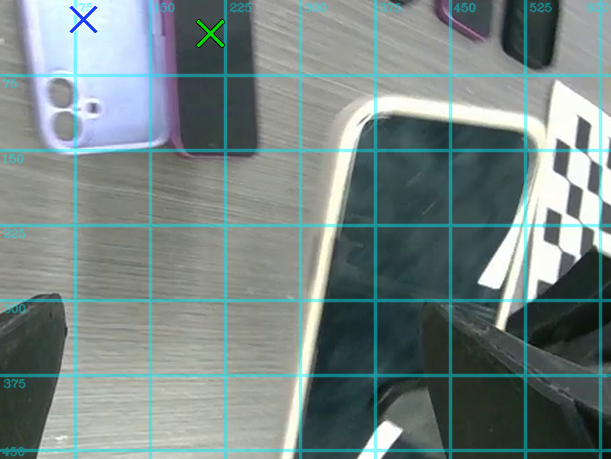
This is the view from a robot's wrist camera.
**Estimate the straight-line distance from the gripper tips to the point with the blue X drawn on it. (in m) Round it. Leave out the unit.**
0.24

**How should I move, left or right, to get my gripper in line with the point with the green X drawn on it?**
left

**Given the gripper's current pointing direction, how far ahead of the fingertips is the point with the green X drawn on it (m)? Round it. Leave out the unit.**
0.25

